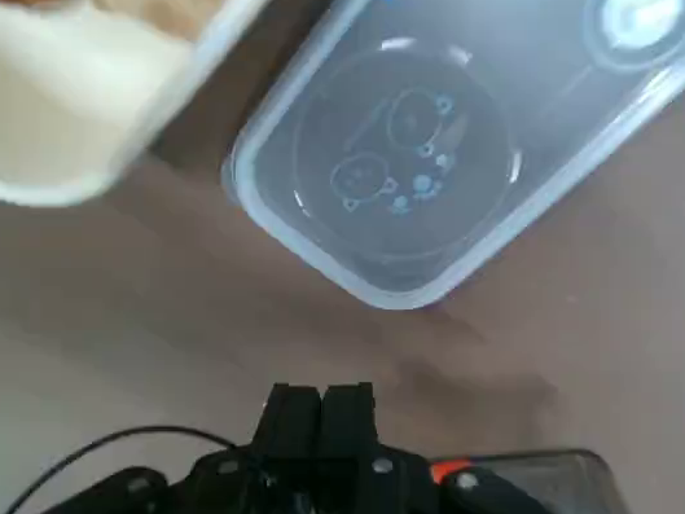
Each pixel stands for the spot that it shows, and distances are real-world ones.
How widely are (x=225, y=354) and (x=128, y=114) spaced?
0.474ft

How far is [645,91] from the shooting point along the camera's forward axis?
0.595 feet

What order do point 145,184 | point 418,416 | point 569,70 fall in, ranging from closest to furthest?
1. point 569,70
2. point 145,184
3. point 418,416

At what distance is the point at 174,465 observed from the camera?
0.319 meters

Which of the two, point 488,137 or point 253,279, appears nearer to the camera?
point 488,137

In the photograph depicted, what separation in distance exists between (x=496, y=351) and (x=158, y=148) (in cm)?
18.5

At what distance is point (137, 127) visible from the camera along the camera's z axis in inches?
4.36

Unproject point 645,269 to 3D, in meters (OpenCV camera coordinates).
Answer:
(0.136, 0.006, 0.219)

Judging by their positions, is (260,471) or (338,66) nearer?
(260,471)

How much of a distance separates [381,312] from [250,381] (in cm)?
8.6

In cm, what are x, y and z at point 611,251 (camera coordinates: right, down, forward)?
(11.9, -0.2, 21.7)

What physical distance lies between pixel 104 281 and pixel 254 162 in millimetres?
105

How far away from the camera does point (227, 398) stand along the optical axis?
285mm

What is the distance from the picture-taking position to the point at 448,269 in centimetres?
22.7

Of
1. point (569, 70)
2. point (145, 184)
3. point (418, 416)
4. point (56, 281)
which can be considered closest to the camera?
point (569, 70)

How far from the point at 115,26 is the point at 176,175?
7.1cm

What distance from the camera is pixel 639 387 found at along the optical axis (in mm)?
253

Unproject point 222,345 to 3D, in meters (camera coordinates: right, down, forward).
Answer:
(-0.063, 0.046, 0.265)

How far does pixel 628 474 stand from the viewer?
28.5 centimetres

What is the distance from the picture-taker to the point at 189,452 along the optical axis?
0.312 meters

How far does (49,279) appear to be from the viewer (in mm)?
254

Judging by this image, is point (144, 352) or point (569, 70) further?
point (144, 352)

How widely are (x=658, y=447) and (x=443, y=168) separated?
0.207m
